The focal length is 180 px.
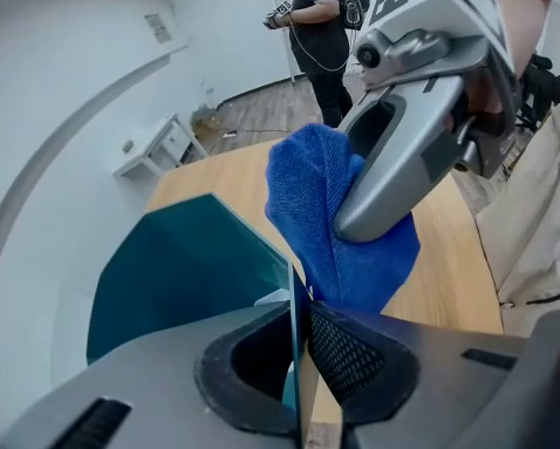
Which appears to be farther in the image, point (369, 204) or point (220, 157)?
point (220, 157)

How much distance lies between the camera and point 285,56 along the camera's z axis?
263.0cm

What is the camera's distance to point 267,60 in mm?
2707

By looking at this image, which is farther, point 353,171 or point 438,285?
point 438,285

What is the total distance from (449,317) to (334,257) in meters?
0.351

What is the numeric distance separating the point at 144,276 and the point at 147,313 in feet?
0.152

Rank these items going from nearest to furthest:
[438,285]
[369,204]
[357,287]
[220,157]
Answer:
[369,204] → [357,287] → [438,285] → [220,157]

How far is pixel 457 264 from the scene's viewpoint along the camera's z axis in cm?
26.6

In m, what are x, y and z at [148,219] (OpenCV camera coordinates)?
(-0.133, -0.004, 0.160)

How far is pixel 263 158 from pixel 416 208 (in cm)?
52.4

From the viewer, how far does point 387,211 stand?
0.305 ft

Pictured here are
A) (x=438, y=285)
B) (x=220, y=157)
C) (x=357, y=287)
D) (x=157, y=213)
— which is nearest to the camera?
(x=357, y=287)

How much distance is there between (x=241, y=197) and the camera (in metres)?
0.562

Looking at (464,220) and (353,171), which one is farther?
(464,220)

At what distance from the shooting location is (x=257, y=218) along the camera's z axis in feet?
1.633

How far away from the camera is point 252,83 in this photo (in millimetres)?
3139

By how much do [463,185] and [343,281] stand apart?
1719mm

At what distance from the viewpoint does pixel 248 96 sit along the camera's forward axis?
10.787 ft

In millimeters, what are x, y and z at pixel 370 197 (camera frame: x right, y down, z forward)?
(51, -15, 91)

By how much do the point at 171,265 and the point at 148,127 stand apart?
2841 mm

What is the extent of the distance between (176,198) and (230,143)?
2.040m

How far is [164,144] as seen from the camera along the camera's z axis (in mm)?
2262

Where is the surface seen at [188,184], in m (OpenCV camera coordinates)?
(-0.397, -0.167, 0.716)
